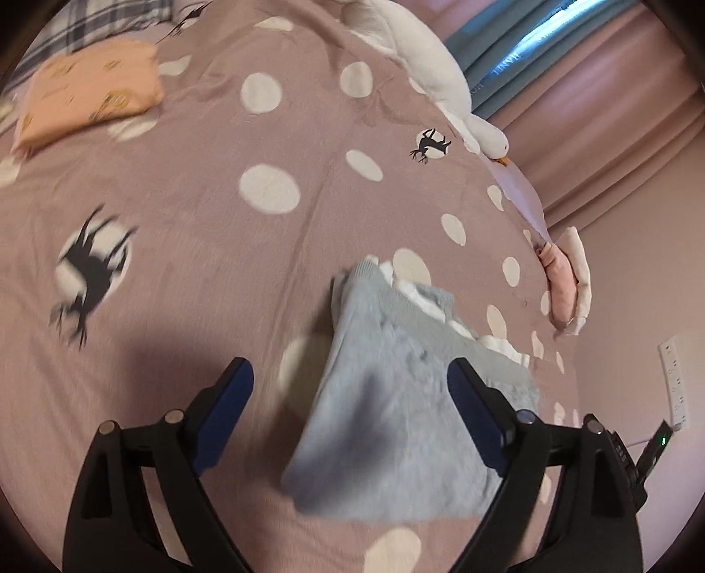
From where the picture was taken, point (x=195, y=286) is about 17.3 cm away.
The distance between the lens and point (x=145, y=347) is 13.3 cm.
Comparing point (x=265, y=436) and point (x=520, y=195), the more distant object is point (x=520, y=195).
